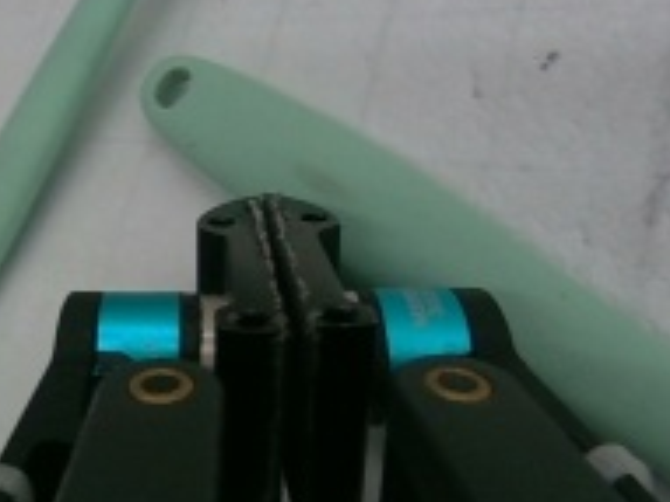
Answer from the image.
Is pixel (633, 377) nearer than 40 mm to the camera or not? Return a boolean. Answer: False
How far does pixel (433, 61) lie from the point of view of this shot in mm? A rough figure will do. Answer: 114
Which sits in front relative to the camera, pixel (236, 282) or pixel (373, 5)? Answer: pixel (236, 282)
